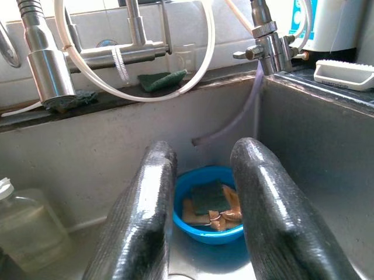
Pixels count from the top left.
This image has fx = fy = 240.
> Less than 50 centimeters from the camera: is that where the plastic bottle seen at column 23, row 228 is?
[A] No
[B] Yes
B
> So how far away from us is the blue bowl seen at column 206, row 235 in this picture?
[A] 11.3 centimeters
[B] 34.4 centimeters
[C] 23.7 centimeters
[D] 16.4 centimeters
B
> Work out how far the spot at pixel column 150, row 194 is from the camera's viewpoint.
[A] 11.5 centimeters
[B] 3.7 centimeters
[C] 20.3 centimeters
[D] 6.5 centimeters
D
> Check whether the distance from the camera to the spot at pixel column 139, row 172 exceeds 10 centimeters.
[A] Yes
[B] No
B
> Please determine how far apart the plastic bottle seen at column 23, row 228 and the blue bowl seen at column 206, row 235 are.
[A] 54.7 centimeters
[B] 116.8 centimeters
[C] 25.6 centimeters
C
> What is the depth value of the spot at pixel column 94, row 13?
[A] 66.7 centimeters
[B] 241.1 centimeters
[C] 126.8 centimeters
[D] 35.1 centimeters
D
